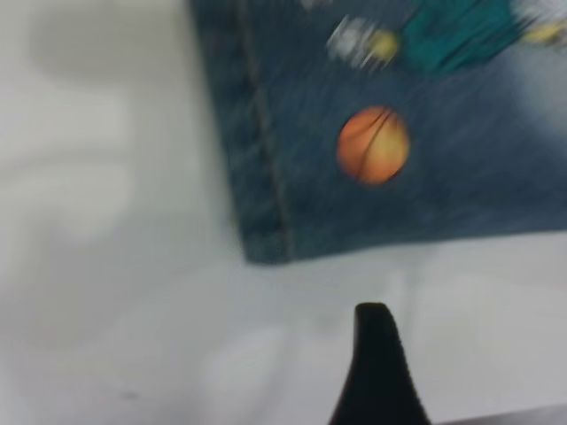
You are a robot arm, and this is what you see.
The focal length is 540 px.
Operator: The basketball width?
Robot: about 28 mm
